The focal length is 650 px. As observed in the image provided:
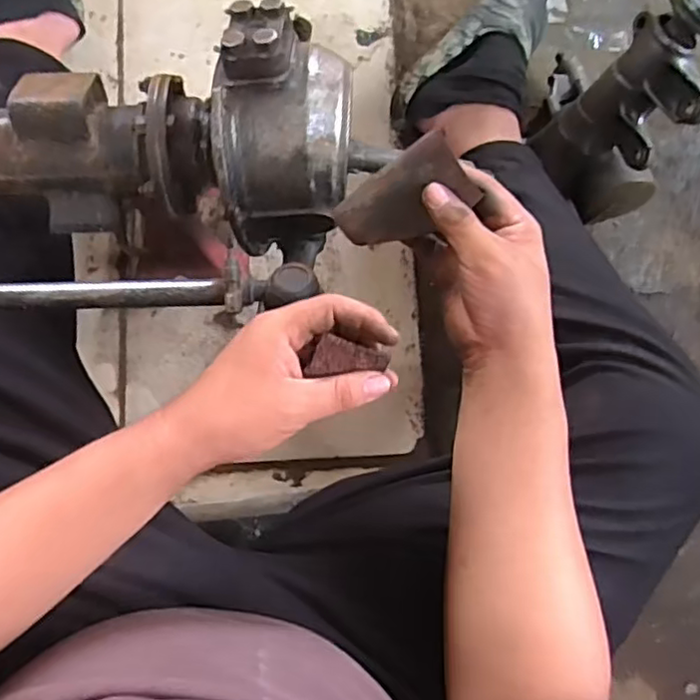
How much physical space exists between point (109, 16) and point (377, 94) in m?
0.39

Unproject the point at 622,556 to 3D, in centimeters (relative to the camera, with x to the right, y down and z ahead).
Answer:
(21.6, 16.3, 52.9)

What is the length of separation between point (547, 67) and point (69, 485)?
30.10 inches

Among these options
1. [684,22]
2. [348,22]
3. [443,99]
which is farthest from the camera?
[348,22]

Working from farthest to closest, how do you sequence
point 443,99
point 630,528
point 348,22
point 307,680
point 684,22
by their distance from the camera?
point 348,22, point 443,99, point 684,22, point 630,528, point 307,680

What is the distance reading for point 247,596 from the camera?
1.593 ft

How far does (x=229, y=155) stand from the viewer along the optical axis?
0.50 metres

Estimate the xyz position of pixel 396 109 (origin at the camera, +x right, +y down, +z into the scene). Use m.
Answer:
(0.056, -0.296, 0.780)

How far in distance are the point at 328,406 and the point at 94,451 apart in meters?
0.14

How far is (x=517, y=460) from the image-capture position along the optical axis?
1.449 feet

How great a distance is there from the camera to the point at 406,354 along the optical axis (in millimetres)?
868

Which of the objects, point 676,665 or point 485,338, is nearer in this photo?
point 485,338

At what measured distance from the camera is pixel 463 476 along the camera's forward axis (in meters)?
0.47

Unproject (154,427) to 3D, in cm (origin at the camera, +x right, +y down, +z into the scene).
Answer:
(-11.8, 4.6, 38.8)

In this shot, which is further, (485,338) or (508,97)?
(508,97)

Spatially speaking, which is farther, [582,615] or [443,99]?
[443,99]

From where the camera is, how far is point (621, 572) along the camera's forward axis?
52.9 cm

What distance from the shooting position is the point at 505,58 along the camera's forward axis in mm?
763

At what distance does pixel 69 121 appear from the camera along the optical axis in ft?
1.70

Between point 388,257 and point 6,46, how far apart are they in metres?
0.54

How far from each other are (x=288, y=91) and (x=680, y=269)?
0.60 m

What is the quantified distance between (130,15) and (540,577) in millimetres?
874

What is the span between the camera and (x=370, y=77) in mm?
874
